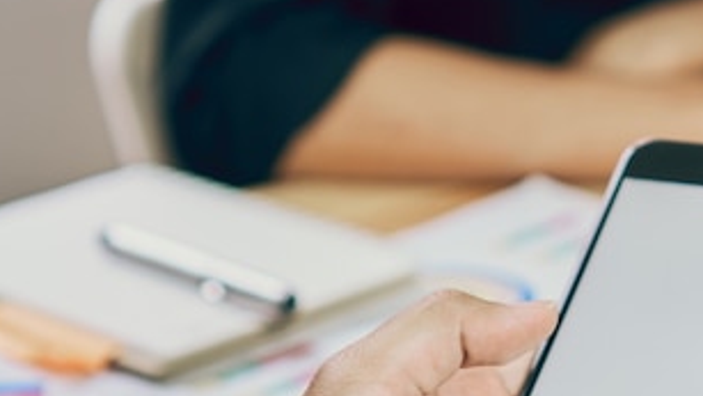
Tell me the distance from the camera to the spot at pixel (x=479, y=3). Tell me briefly.
=> It's about 148.1 cm away.
Depth difference? the spot at pixel (x=120, y=76) vs. the spot at pixel (x=161, y=362). Tell me briefly.
=> The spot at pixel (x=120, y=76) sits 36.6 cm further back.
What's the as-the-crow-flies distance from the black pen at (x=202, y=268) to the spot at pixel (x=479, y=3)? Tell me briefly.
=> ~51.9 cm
